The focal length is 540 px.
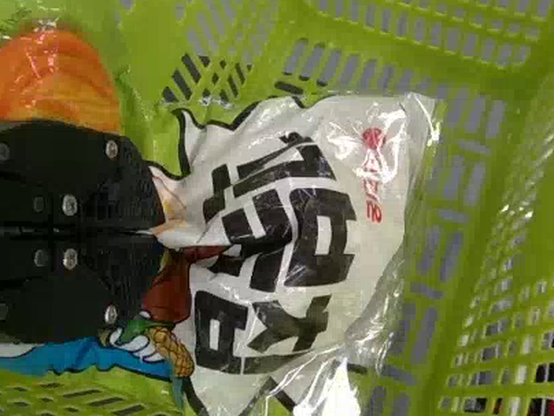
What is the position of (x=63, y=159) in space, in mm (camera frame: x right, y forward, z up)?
(-52, 139, 12)

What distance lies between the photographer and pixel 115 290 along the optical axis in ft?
0.52

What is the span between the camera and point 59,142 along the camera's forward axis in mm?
137

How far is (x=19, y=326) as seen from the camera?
0.418 ft

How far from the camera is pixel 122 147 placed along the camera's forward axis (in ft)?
0.52

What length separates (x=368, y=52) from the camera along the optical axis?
1.407 feet

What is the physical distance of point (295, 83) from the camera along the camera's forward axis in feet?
1.42

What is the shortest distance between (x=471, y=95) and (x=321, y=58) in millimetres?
121

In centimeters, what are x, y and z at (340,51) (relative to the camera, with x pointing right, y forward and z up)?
(5.2, 43.4, 12.5)

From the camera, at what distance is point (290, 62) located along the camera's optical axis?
0.43 metres

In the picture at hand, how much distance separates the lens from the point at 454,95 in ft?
1.35

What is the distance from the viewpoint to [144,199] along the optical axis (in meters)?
0.17

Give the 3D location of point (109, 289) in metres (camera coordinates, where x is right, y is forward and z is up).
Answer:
(-0.046, 0.156, -0.023)
